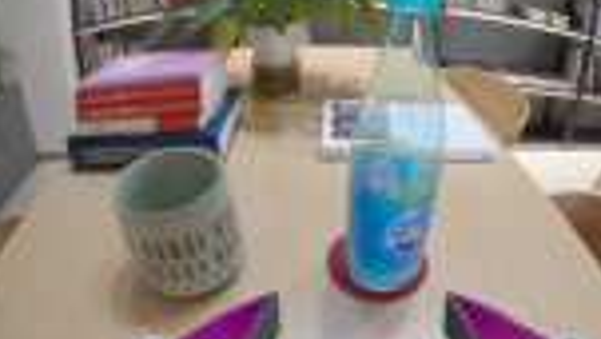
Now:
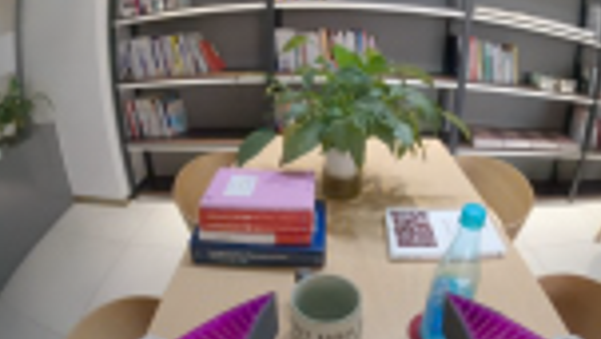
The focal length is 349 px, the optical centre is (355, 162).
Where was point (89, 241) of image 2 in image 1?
[50, 196]
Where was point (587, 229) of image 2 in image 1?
[584, 175]
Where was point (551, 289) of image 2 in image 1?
[569, 211]
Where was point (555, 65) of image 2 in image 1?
[546, 0]
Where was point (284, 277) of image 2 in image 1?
hidden
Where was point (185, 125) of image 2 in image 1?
hidden
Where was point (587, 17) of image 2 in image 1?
out of view
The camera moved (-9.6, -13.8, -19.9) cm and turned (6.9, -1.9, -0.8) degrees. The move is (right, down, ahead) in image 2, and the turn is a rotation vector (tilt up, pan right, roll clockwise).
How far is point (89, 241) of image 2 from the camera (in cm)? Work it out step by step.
Same point in image 1: (50, 196)
Lens distortion: too large to triangulate
Depth: about 163.2 cm
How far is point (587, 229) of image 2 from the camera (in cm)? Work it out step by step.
Same point in image 1: (584, 175)
Lens distortion: too large to triangulate
Depth: about 198.8 cm
